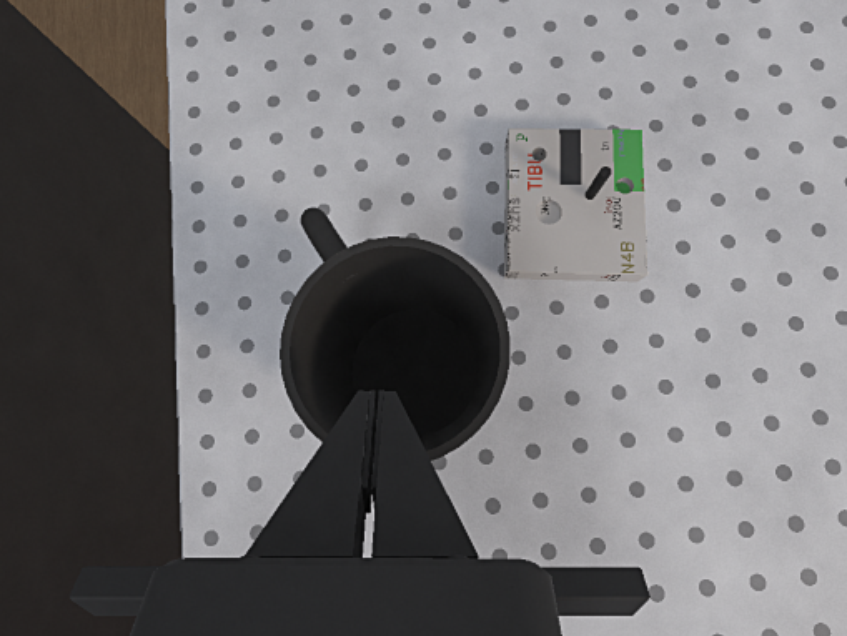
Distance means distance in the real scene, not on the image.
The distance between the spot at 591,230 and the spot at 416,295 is 9.6 centimetres.
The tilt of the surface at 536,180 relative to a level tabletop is 0 degrees.
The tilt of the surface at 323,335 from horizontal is 90 degrees.
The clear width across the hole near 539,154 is 0.8 centimetres.
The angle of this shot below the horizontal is 80 degrees.
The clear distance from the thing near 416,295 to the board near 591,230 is 3.2 centimetres.
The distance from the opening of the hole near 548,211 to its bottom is 0.4 centimetres.
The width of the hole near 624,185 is 0.9 centimetres.
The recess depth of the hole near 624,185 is 0.5 centimetres.
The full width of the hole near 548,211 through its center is 1.3 centimetres.
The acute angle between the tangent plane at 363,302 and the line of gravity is 0 degrees.
